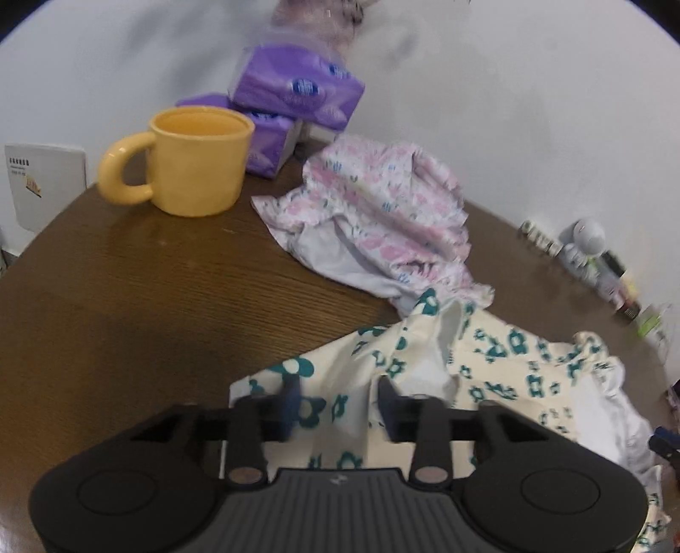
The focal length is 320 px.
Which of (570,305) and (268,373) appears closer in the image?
(268,373)

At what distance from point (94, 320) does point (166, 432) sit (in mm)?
137

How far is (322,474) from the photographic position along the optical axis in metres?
0.061

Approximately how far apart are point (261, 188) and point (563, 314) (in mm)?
465

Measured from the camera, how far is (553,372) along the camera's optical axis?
11.11 inches

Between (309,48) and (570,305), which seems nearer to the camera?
(309,48)

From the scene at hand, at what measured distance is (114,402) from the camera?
0.447ft

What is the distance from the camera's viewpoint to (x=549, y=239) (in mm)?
570

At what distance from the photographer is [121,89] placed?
40.9 centimetres

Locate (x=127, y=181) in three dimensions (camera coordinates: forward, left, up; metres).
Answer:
(0.248, 0.213, 0.126)

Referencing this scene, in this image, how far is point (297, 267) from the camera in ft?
0.839

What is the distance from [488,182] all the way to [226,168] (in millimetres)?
515

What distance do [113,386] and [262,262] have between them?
0.148 metres

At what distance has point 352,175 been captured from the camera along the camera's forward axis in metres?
0.276

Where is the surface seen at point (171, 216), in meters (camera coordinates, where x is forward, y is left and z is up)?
(0.243, 0.148, 0.080)

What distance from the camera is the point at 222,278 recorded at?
0.221 metres

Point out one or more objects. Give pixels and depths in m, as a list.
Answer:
- yellow mug [191, 161]: 0.213 m
- crumpled pink floral garment [374, 212]: 0.277 m

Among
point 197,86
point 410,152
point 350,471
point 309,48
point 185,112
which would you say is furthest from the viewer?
point 197,86
